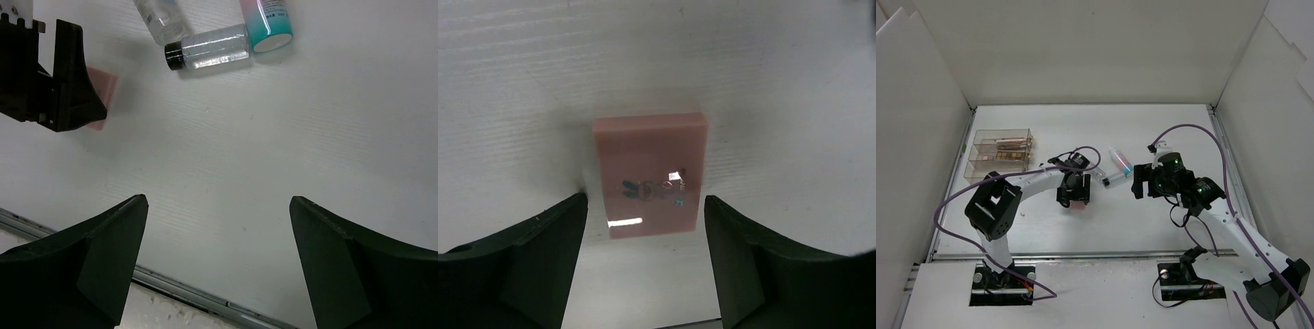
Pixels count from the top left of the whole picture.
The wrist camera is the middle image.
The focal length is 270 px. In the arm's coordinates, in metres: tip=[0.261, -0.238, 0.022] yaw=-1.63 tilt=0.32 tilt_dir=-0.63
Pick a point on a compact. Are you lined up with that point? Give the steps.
Compact: pixel (650, 174)
Going straight down, the gripper lands at: (644, 199)
Offset right in the image ≈ 0.002 m
Offset up in the image ≈ 0.022 m
Image right, in the arm's axes = (cos(yaw), sin(yaw)) = (cos(-1.63), sin(-1.63)) = (-0.059, -0.998)
Image up, in the arm's axes = (-sin(yaw), cos(yaw)) = (0.998, -0.059)
Move = offset right × image right + offset up × image up = 0.002 × (-0.059, -0.998) + 0.022 × (0.998, -0.059) = (0.022, -0.003) m
New position = tip + move = (0.261, -0.238) + (0.022, -0.003) = (0.283, -0.241) m
Distance to move = √(0.022² + (-0.003)²) = 0.022 m
Lined up (within 0.02 m)? 0.022 ≥ 0.02, so no
